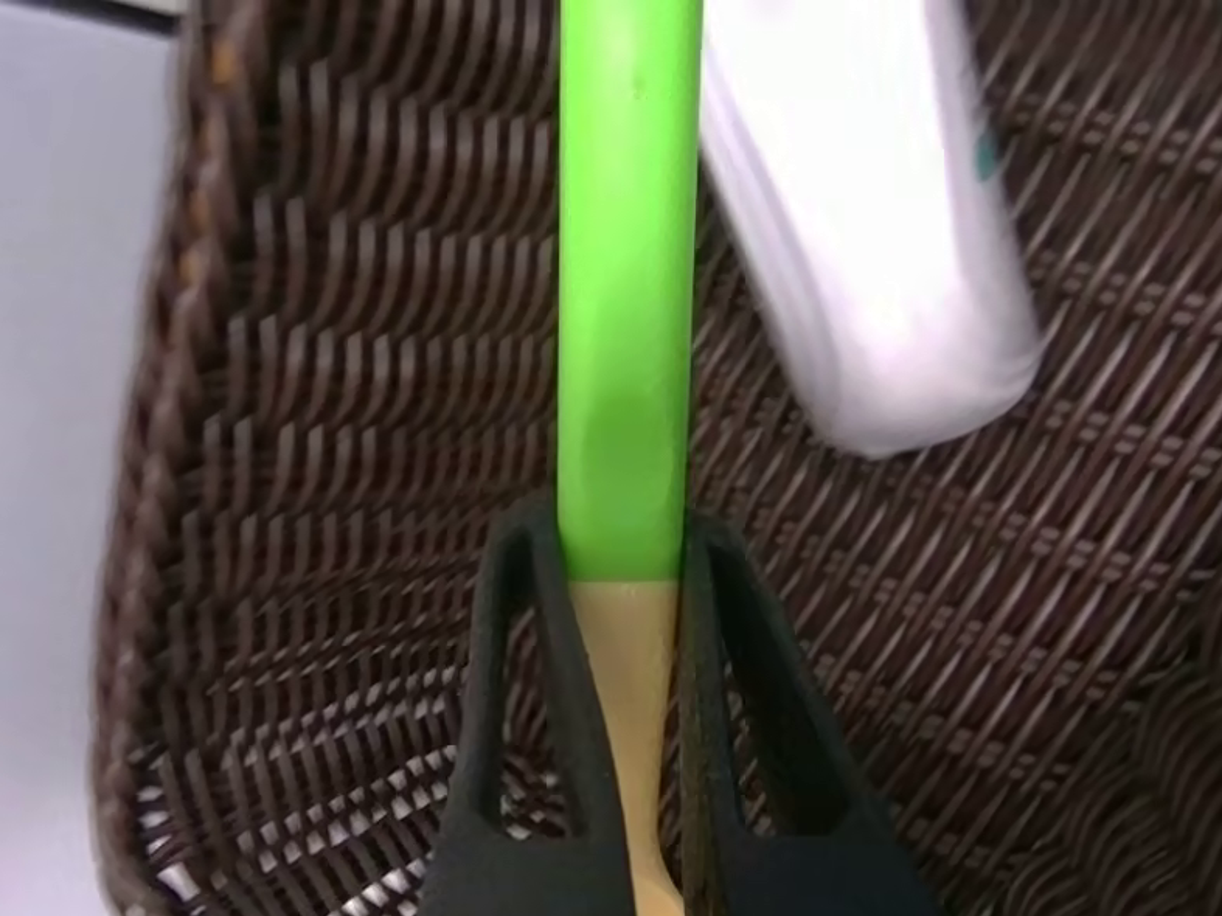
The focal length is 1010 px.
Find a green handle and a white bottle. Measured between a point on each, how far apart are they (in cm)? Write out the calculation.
Green handle: pixel (626, 354), depth ≈ 10.6 cm
White bottle: pixel (847, 142), depth ≈ 13.5 cm
Difference in the image plane ≈ 4.8 cm
Depth difference = 13.5 - 10.6 = 2.9 cm
Total distance = √(difference in the image plane² + depth difference²) = √(4.8² + 2.9²) = 5.6 cm
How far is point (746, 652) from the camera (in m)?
0.110
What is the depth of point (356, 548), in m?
0.213
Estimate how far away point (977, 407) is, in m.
0.148
